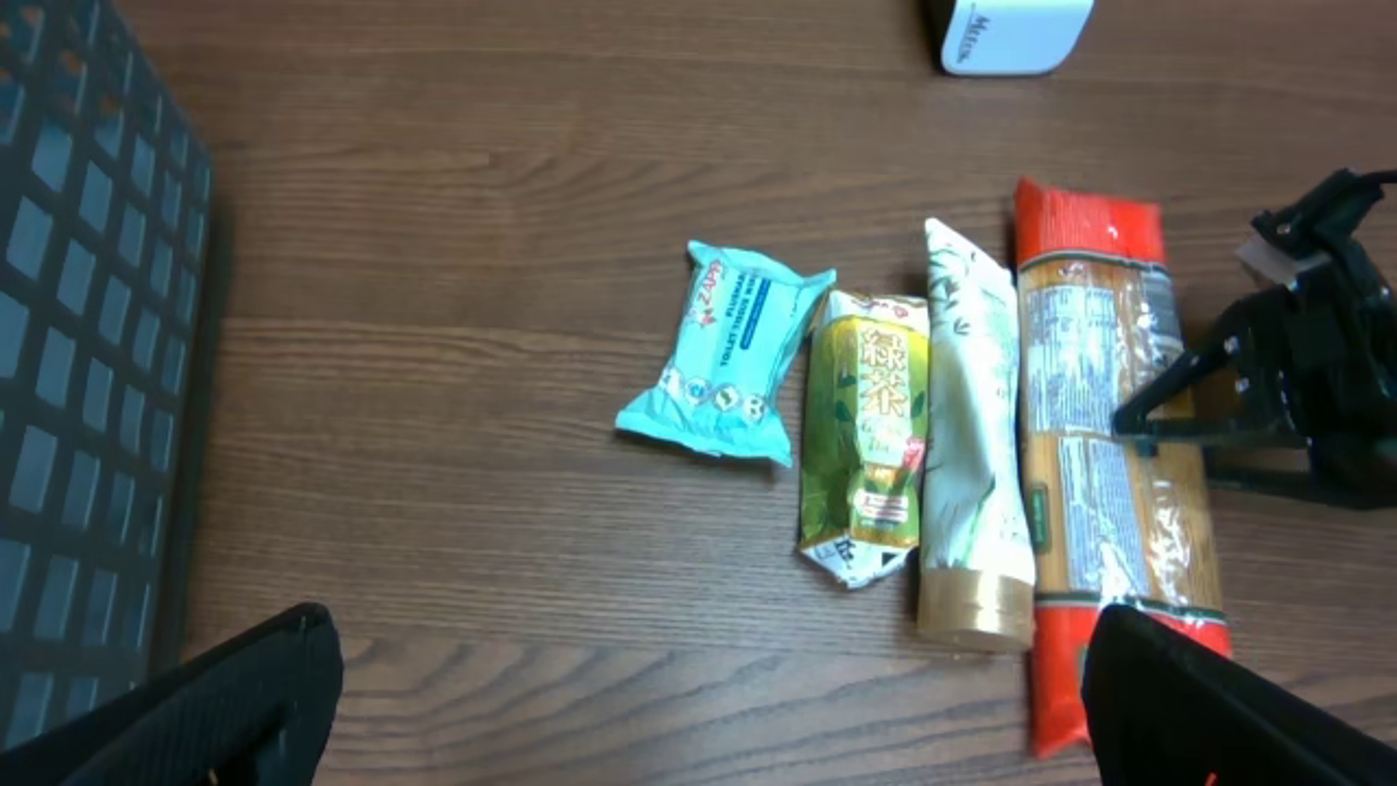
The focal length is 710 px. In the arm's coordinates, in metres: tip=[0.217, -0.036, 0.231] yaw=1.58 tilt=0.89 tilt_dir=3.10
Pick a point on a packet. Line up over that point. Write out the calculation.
Packet: at (706, 411)
Where the gripper would land: (662, 697)
Gap right in the picture ≈ 0.016 m
Gap up in the picture ≈ 0.128 m
Picture right, in the arm's axes = (cos(yaw), sin(yaw)) = (cos(1.58), sin(1.58)) = (-0.009, 1.000)
Picture up, in the arm's axes = (-sin(yaw), cos(yaw)) = (-1.000, -0.009)
Move = gap right * picture right + gap up * picture up = 0.016 * (-0.009, 1.000) + 0.128 * (-1.000, -0.009) = (-0.128, 0.015) m
New position = tip + move = (0.217, -0.036) + (-0.128, 0.015) = (0.089, -0.021) m
Distance to move = sqrt((-0.128)^2 + 0.015^2) = 0.129 m
Already lined up (within 0.02 m)? 0.129 >= 0.02, so no
